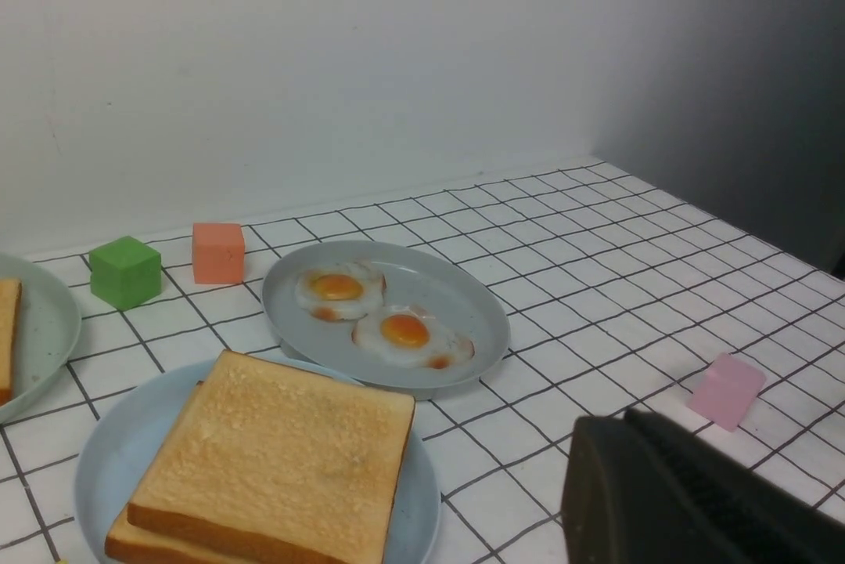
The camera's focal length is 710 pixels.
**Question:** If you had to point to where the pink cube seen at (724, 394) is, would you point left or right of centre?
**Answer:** Right.

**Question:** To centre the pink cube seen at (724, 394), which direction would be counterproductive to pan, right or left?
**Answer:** Left.

